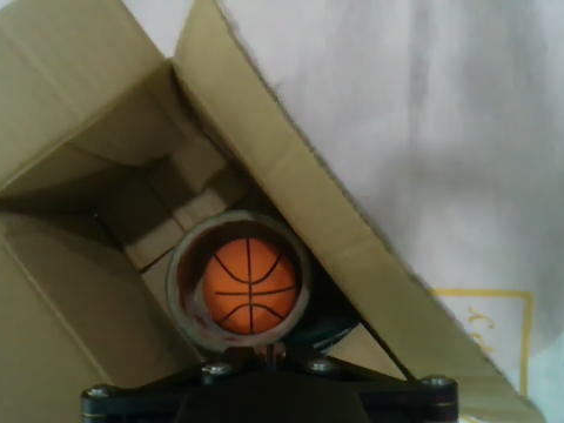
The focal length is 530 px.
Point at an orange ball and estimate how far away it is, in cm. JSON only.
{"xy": [250, 289], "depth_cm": 30.9}
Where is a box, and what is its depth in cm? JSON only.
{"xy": [94, 136], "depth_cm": 25.1}
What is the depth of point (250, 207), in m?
0.362
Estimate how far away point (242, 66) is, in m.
0.189
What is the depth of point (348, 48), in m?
0.376
